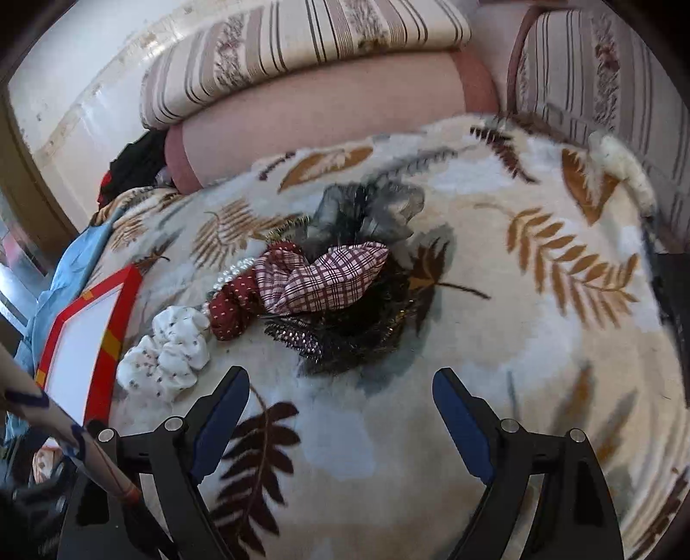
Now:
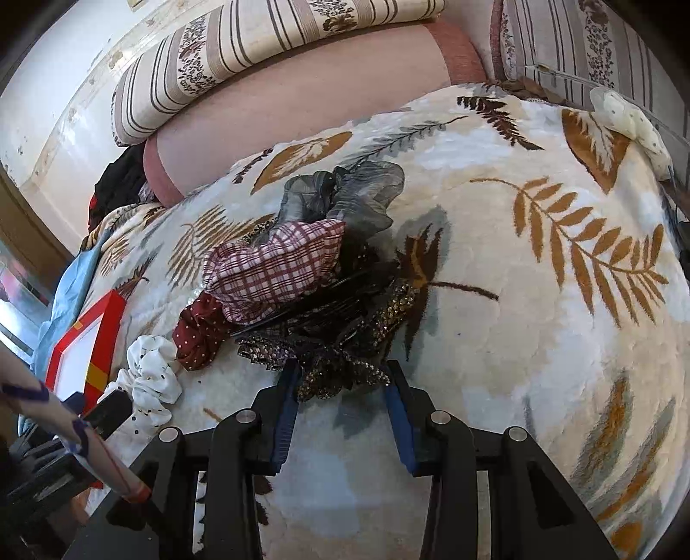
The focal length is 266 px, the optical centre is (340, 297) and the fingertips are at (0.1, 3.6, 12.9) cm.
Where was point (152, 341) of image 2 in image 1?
[183, 311]
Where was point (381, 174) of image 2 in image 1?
[406, 194]
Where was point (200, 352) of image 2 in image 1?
[234, 324]
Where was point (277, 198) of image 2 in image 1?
[305, 199]
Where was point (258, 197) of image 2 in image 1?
[285, 195]
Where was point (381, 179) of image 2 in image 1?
[406, 198]
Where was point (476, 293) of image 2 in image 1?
[472, 293]
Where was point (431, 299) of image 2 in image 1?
[437, 295]
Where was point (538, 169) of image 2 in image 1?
[533, 200]
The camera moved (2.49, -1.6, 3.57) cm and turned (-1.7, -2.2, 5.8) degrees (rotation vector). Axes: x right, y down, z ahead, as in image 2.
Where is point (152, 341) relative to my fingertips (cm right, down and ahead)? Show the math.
In image 1: (183, 311)
Lens distortion: too large to triangulate
Depth by eye ≈ 17.5 cm
Right of the camera ≈ -15.4 cm
Down from the camera ≈ 3.6 cm
From the fingertips = (right, down, depth) - fingertips = (-15.4, 3.6, 17.5) - (0.1, 3.6, 12.9) = (-15.5, 0.0, 4.6) cm
Between the fingers? no
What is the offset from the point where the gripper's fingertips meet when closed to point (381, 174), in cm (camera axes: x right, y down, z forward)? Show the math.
In image 1: (406, 194)
Lens distortion: too large to triangulate
Depth by eye ≈ 14.0 cm
Right of the camera ≈ 2.4 cm
Down from the camera ≈ -7.1 cm
From the fingertips = (right, down, depth) - fingertips = (2.4, -7.1, 14.0) - (0.1, 3.6, 12.9) = (2.3, -10.7, 1.1) cm
Between the fingers? no
